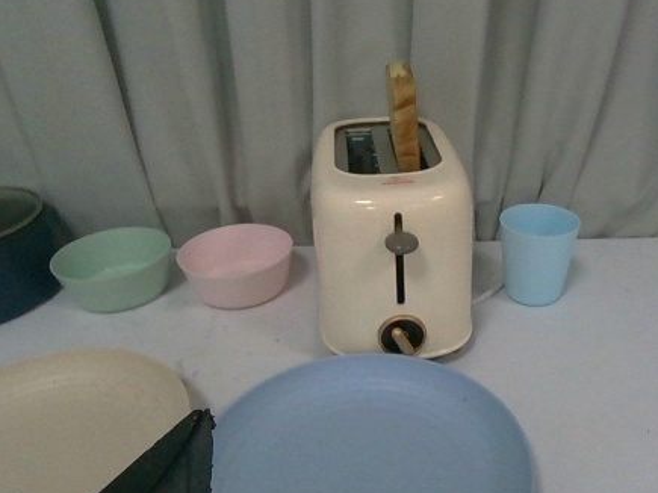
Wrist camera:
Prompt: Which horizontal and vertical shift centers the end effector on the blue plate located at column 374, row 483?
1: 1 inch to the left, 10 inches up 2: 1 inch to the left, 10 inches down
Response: 2

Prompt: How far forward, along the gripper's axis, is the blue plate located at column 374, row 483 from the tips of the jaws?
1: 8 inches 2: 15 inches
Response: 1

